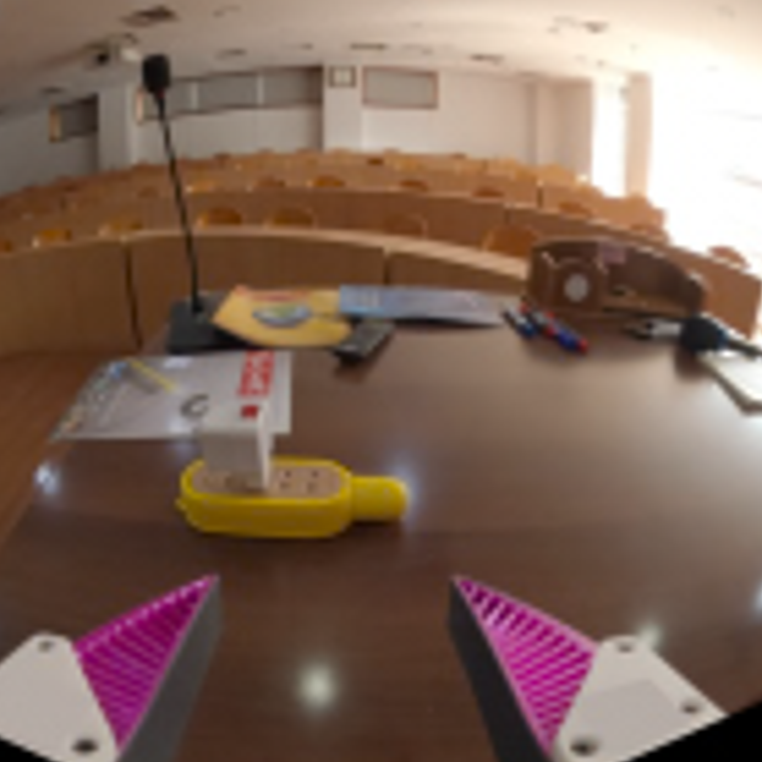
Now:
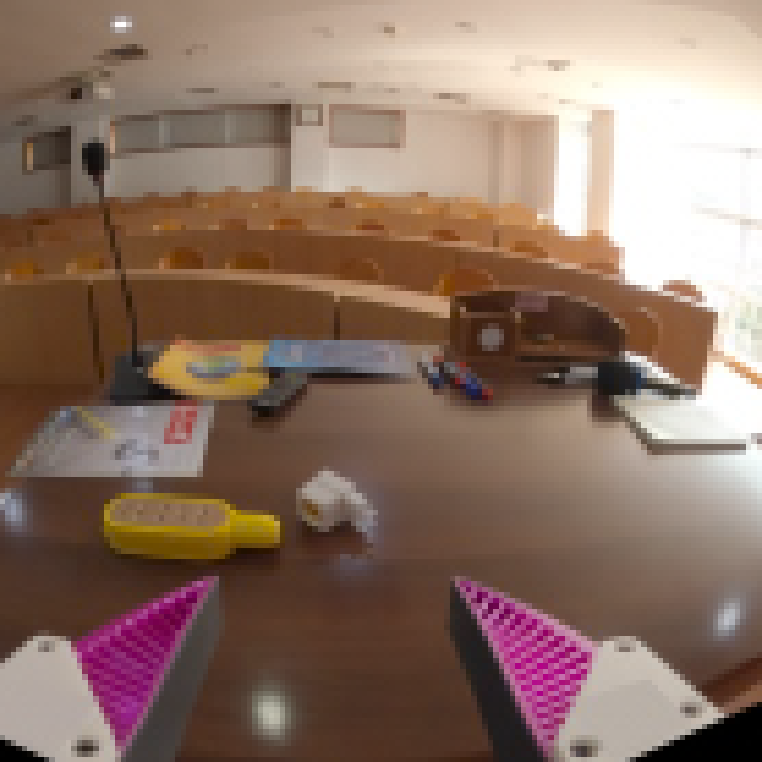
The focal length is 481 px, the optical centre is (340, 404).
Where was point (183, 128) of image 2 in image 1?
[214, 91]
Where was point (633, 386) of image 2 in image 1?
[715, 344]
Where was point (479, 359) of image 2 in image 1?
[565, 309]
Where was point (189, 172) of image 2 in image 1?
[220, 135]
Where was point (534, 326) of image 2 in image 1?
[613, 277]
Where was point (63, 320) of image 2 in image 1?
[97, 283]
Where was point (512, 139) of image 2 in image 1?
[548, 102]
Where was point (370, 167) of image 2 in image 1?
[406, 127]
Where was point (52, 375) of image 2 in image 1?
[87, 339]
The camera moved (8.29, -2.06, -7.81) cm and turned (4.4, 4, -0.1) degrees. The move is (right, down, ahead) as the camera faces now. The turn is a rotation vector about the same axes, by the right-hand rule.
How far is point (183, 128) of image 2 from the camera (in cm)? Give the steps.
In image 1: (214, 91)
Lens distortion: too large to triangulate
Depth ≈ 620.3 cm
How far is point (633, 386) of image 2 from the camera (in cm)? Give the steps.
In image 1: (715, 344)
Lens distortion: too large to triangulate
Depth ≈ 82.3 cm
